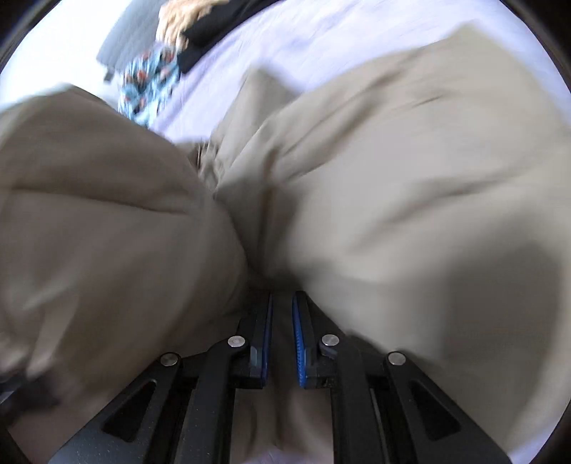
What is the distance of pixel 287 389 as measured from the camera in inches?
3.71

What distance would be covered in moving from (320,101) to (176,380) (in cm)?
17.4

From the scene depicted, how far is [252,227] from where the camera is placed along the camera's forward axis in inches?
5.25

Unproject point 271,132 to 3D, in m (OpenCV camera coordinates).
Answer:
(-0.005, -0.078, 0.141)

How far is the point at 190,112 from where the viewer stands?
369 millimetres

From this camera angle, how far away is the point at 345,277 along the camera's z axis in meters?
0.11

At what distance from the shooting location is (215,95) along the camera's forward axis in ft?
1.05

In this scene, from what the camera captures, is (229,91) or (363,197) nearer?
(363,197)

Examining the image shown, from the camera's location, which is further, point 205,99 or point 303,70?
point 205,99

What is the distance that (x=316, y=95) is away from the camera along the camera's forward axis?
0.14 metres

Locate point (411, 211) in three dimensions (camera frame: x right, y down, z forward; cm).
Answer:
(6.6, -1.6, 9.4)

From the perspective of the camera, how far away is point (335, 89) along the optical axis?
13.1 centimetres

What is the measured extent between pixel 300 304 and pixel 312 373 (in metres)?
0.04

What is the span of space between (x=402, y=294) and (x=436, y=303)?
18mm

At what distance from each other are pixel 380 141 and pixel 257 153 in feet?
0.26

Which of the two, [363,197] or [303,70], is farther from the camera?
[303,70]

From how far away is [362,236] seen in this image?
104mm

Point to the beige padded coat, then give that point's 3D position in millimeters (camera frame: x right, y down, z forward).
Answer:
[357,186], at (42, -31, 111)
